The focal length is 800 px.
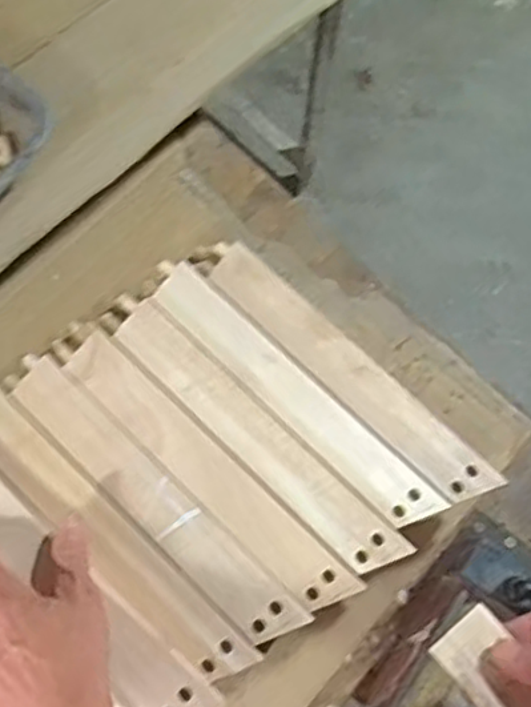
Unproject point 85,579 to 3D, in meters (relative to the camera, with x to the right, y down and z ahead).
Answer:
(-0.122, 0.153, 0.547)

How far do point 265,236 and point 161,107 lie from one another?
0.154 meters

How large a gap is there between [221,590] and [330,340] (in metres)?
0.212

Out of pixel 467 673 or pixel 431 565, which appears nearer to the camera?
pixel 467 673

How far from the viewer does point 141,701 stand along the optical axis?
55.8 centimetres

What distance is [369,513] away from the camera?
2.028 ft

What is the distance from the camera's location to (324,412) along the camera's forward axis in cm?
63.7

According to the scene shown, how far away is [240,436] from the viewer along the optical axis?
63.1 cm

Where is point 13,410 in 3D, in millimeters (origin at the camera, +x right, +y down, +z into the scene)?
(-198, 45, 630)

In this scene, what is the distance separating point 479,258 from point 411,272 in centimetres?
12.5

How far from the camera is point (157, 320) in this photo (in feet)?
2.135

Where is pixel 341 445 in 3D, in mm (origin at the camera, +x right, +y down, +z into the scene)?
(59, 72, 631)

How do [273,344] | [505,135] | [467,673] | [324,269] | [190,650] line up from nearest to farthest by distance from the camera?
[467,673], [190,650], [273,344], [324,269], [505,135]

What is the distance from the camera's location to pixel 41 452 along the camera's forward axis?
2.038 ft

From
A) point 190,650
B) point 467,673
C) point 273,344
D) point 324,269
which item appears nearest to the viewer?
point 467,673

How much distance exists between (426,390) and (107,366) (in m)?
0.288

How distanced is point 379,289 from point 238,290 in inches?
6.20

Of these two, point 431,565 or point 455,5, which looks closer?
point 431,565

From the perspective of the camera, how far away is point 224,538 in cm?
61.0

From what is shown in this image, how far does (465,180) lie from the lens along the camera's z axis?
1.467m

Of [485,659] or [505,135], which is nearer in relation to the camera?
[485,659]

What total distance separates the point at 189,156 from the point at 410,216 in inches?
30.84

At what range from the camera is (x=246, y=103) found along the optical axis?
1.423 m
